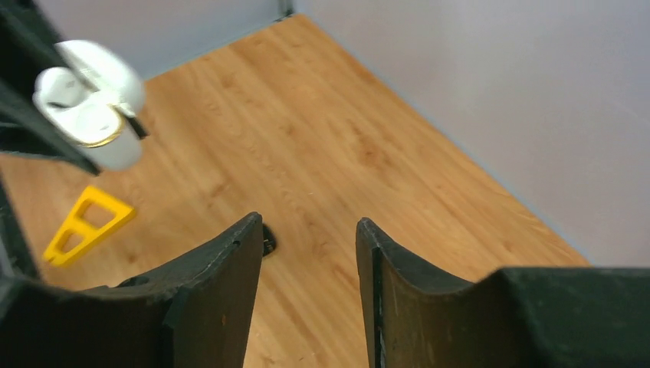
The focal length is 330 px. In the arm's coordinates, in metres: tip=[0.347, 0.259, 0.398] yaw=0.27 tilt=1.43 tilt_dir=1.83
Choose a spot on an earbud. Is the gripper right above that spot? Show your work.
Earbud: pixel (61, 91)
Going straight down, the gripper lands at: (298, 331)
Gap right in the picture ~ -0.114 m
Gap up in the picture ~ 0.049 m
Picture right, in the arm's axes = (cos(yaw), sin(yaw)) = (cos(0.27), sin(0.27)) = (0.964, 0.267)
Picture up, in the arm's axes = (-sin(yaw), cos(yaw)) = (-0.267, 0.964)
Move = gap right * picture right + gap up * picture up = -0.114 * (0.964, 0.267) + 0.049 * (-0.267, 0.964) = (-0.123, 0.017) m
Goal = tip + move = (0.347, 0.259) + (-0.123, 0.017) = (0.224, 0.276) m
Distance to move = sqrt((-0.123)**2 + 0.017**2) = 0.124 m
Lined up (within 0.02 m)? 0.124 >= 0.02, so no
